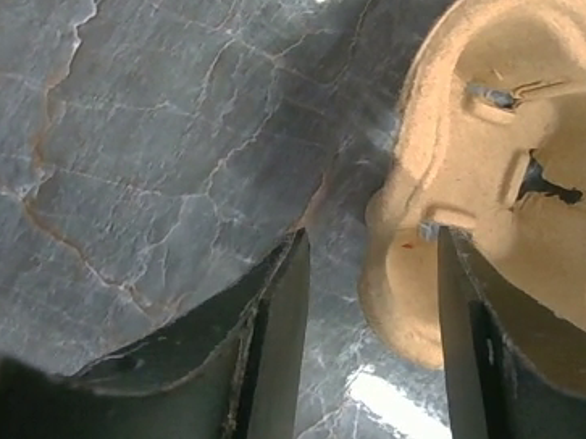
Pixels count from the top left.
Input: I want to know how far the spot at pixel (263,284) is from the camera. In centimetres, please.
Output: Around 11.0 centimetres.
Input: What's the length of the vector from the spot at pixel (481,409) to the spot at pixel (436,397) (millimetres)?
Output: Around 146 millimetres.
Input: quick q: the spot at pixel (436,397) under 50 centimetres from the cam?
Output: Yep.
